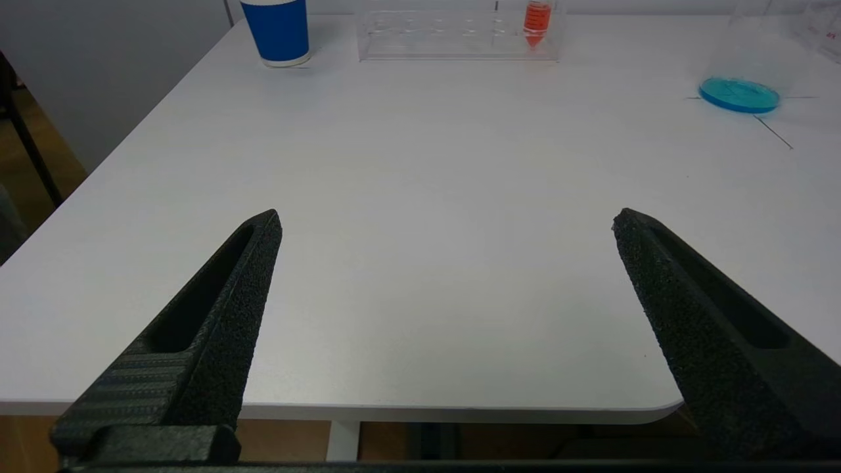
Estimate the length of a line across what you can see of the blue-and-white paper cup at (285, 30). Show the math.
Real size ~ 6.1 cm
Opposite edges: (252, 34), (307, 29)
Apparent size = sqrt((307 - 252)**2 + (34 - 29)**2) = 55 px
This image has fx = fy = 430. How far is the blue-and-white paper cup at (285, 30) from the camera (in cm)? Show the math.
Distance = focal length * real size / apparent size = 430 * 6.1 / 55 = 47.7 cm
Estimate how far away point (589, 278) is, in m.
0.268
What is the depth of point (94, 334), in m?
0.242
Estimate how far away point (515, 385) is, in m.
0.217
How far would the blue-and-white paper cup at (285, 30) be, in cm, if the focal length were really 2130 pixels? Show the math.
Distance = focal length * real size / apparent size = 2130 * 6.1 / 55 = 236.2 cm
